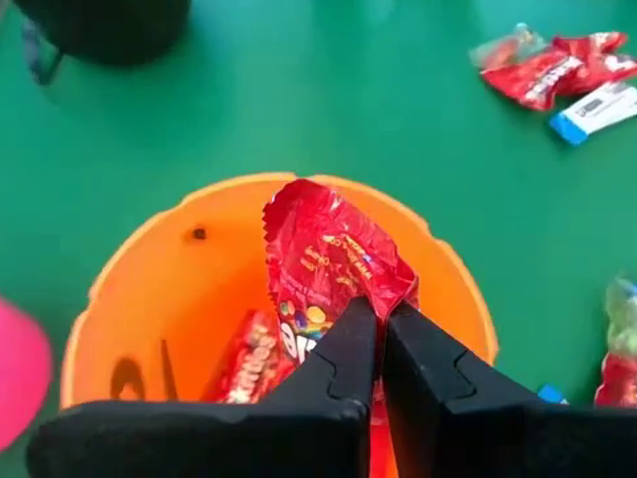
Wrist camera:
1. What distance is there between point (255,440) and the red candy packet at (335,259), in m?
0.082
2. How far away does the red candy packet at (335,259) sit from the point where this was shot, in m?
0.116
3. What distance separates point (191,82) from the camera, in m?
0.408
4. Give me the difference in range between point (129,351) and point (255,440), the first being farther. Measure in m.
0.173
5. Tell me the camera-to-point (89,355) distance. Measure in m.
0.180
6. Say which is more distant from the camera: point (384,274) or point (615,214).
point (615,214)
